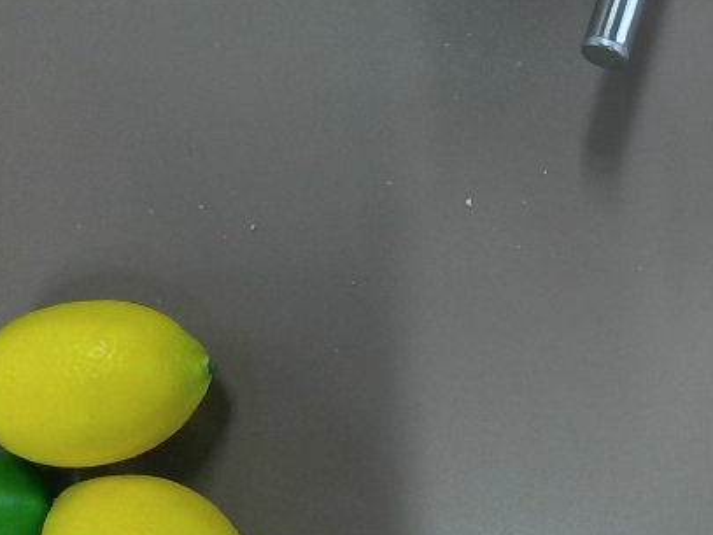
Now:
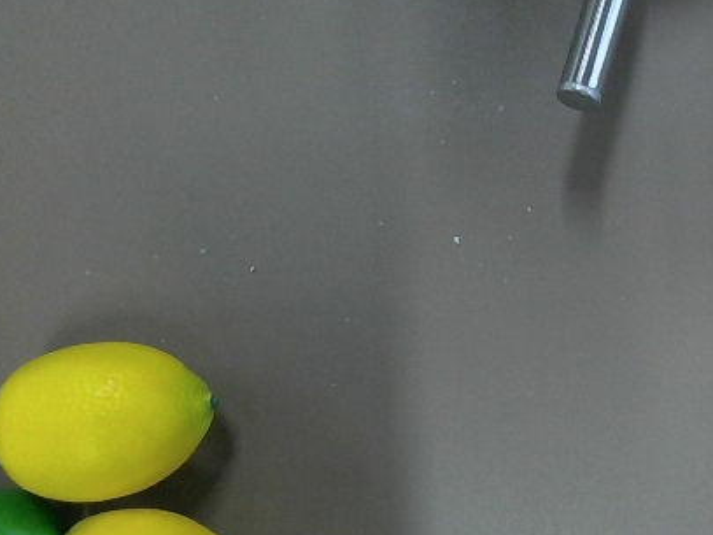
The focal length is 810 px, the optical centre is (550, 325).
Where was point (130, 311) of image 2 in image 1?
[123, 268]
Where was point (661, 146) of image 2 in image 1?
[685, 109]
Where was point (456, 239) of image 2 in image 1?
[468, 201]
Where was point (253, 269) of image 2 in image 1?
[253, 227]
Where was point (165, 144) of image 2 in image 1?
[162, 92]
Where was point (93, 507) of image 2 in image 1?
[84, 473]
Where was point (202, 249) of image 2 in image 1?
[200, 205]
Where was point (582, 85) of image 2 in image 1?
[609, 39]
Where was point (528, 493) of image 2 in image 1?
[536, 468]
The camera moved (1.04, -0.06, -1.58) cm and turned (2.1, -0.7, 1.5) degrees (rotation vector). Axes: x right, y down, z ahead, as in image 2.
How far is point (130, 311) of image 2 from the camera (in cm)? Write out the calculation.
In image 1: (123, 268)
Lens distortion: small
Without the rotation = (123, 268) rotated by (-2.1, 0.7, -1.5) degrees = (135, 309)
Shift in x = 135 - 130 = 5 px, too small to triangulate
Estimated depth ~ 38.2 cm
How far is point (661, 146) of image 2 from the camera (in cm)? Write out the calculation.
In image 1: (685, 109)
Lens distortion: small
Without the rotation = (685, 109) rotated by (-2.1, 0.7, -1.5) degrees = (689, 137)
Shift in x = 689 - 661 = 28 px
Pixels from centre = 689 - 550 = 139 px
Depth = (focal length * move right - pixels from centre * move ahead) / shift = (810 * 1.04 - 139 * (-1.58)) / 28 = (842.4 - (-219.62)) / 28 = 1062.02 / 28 = 37.9 cm
